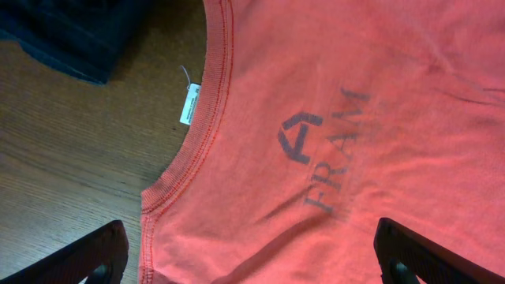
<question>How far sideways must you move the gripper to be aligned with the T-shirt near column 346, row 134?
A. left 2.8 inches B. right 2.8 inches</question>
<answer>B</answer>
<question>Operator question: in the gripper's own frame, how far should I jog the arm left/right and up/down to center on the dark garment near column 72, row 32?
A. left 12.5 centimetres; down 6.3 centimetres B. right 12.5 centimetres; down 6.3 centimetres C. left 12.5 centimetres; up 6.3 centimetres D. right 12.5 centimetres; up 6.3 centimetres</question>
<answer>C</answer>
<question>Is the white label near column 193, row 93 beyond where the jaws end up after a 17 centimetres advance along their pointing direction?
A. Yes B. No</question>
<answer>B</answer>
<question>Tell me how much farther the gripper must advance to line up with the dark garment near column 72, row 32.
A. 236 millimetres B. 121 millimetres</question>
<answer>B</answer>
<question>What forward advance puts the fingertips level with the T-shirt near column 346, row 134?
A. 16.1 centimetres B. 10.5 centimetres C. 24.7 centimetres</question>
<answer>B</answer>
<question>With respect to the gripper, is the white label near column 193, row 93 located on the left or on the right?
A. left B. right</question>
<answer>A</answer>
